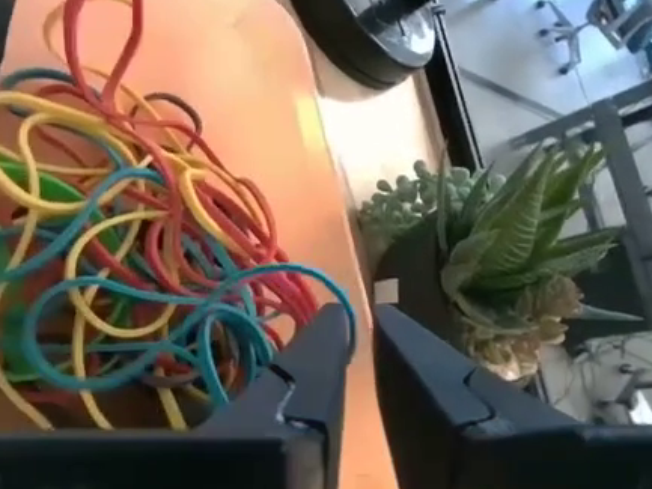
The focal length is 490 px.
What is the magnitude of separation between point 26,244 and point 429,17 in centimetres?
32.5

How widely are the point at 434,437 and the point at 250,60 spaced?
0.158 m

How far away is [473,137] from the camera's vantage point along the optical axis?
38.8 centimetres

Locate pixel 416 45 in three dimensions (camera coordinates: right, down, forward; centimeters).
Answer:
(6.1, -13.4, 33.2)

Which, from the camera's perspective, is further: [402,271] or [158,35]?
[402,271]

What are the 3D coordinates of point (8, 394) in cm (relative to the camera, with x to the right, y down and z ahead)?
(-7.6, 3.6, 11.6)

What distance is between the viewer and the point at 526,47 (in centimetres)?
352.0

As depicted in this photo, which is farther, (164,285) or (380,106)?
(380,106)

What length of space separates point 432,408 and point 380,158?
262 millimetres

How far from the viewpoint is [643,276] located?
7.506 feet

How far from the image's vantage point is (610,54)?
3.788m

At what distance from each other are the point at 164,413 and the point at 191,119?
0.125 metres

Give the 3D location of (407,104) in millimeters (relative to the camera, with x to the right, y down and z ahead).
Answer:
(60, -104, 364)

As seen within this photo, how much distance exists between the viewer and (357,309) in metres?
0.172

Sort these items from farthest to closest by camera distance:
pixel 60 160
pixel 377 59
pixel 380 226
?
pixel 377 59 → pixel 380 226 → pixel 60 160

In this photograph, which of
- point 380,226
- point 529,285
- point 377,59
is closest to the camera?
point 529,285

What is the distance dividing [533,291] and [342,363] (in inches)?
6.10

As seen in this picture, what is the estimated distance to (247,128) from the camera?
0.199m

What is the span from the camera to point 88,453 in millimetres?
33

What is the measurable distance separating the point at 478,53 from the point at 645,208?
1.244m

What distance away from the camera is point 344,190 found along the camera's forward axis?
285mm

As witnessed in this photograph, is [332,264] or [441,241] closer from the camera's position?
[332,264]

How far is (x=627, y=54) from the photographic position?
147.21 inches
